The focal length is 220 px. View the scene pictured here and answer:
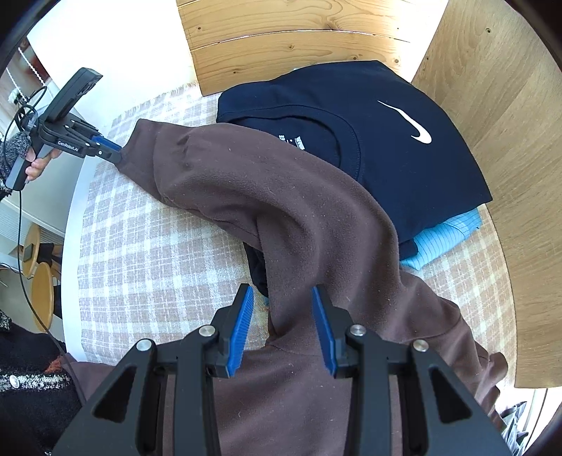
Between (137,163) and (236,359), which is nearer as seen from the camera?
(236,359)

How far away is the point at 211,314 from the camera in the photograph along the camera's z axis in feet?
0.629

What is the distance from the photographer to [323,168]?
17.1 cm

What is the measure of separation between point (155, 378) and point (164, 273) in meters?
0.174

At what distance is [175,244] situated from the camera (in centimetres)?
21.7

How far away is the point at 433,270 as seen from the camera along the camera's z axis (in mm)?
192

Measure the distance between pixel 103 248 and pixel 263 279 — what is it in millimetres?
228

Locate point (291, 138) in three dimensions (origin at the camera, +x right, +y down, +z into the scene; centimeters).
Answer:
(1.1, -10.0, 21.0)

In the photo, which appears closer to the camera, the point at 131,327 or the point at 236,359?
the point at 236,359

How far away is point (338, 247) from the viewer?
0.535 ft

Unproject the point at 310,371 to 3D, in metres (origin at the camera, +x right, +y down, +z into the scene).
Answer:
(0.024, 0.113, 0.151)

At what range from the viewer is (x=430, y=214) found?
0.560 feet

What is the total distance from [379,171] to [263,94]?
178 mm

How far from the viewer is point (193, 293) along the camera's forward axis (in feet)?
0.655

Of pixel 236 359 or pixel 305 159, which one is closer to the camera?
pixel 236 359

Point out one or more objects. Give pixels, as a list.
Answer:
- dark knitted speckled sleeve (16, 149)

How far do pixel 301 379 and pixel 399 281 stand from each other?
0.377ft

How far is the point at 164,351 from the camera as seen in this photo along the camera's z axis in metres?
0.064
